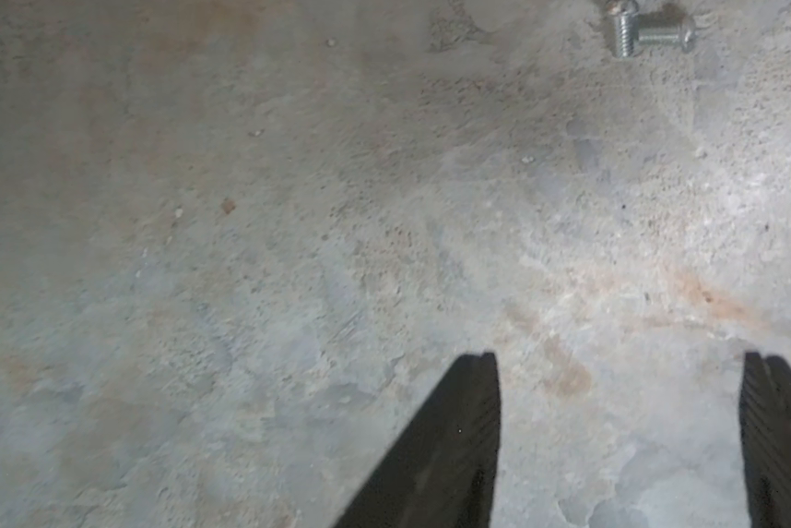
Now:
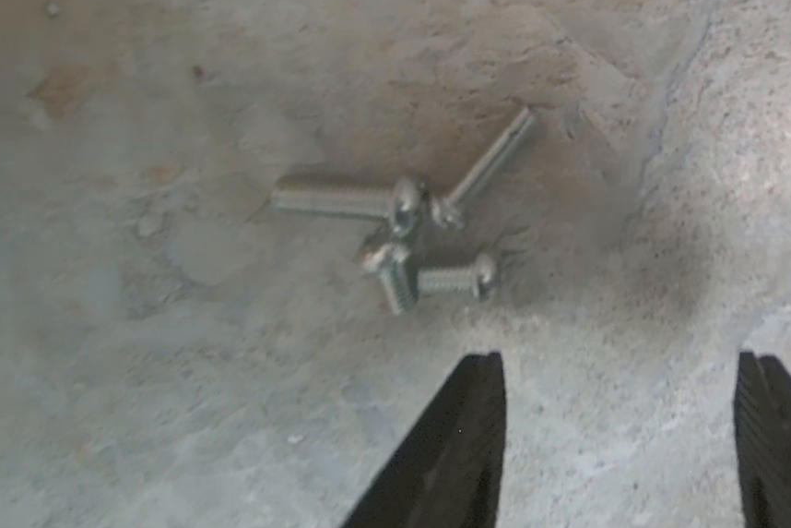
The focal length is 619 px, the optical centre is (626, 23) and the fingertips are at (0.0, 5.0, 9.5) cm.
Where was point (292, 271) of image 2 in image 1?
[546, 27]
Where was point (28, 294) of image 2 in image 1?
[364, 25]
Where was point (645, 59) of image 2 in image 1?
out of view
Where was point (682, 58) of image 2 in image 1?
out of view
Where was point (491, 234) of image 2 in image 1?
[687, 10]
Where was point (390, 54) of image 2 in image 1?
out of view
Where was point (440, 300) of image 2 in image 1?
[647, 56]
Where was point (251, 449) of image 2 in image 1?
[495, 164]
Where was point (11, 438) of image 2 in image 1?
[331, 136]
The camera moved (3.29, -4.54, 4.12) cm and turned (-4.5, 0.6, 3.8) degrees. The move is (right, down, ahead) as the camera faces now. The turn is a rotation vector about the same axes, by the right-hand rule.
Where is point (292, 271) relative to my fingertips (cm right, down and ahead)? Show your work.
Same point in image 1: (546, 27)
Lens distortion: small
Without the rotation = (546, 27) rotated by (4.5, -0.6, -3.8) degrees = (538, -16)
Parallax in y = -16 - 271 = -287 px
Pixels from centre = -16 - 23 = -39 px
Depth = (focal length * move down - pixels from centre * move ahead) / parallax = (619 * (-4.54) - (-39) * 4.12) / (-287) = (-2810.26 - (-160.68)) / (-287) = -2649.58 / (-287) = 9.2 cm
Right of the camera: about -5.0 cm
Down from the camera: about 3.4 cm
From the fingertips = (right, down, depth) - fingertips = (-5.0, 3.4, 9.2) - (0.0, 5.0, 9.5) = (-5.0, -1.6, -0.3) cm
Between the fingers? maybe
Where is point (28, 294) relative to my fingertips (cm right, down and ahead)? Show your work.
Same point in image 1: (364, 25)
Lens distortion: small
Without the rotation = (364, 25) rotated by (4.5, -0.6, -3.8) degrees = (355, -6)
Parallax in x = 355 - 28 = 327 px
Pixels from centre = 355 - 626 = -271 px
Depth = (focal length * move right - pixels from centre * move ahead) / parallax = (619 * 3.29 - (-271) * 4.12) / 327 = (2036.51 - (-1116.52)) / 327 = 3153.03 / 327 = 9.6 cm
Right of the camera: about -9.3 cm
Down from the camera: about 3.9 cm
From the fingertips = (right, down, depth) - fingertips = (-9.3, 3.9, 9.6) - (0.0, 5.0, 9.5) = (-9.3, -1.1, 0.1) cm
Between the fingers? no
